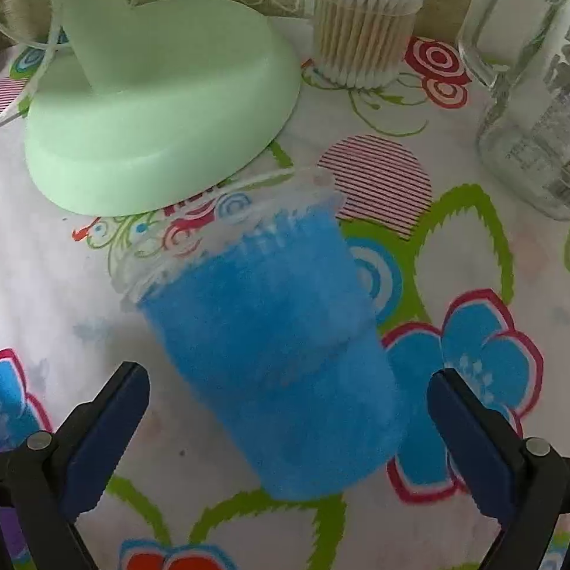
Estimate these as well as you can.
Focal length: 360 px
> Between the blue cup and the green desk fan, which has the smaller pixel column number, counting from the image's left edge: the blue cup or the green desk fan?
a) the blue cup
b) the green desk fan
b) the green desk fan
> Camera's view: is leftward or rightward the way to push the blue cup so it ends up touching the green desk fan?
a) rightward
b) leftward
b) leftward
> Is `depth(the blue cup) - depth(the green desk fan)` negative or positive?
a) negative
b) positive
a) negative
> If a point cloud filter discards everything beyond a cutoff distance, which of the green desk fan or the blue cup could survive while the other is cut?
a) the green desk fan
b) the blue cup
b) the blue cup
